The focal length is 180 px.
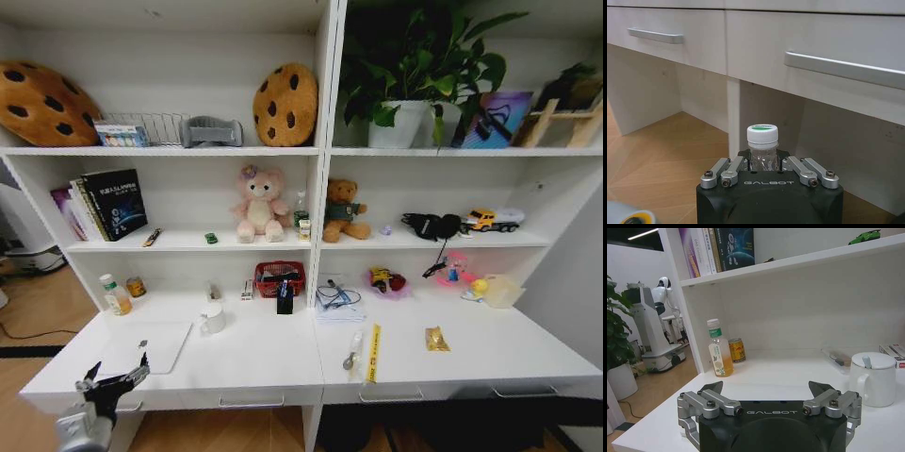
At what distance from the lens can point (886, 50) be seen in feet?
0.685

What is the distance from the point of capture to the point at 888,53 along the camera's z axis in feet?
0.684
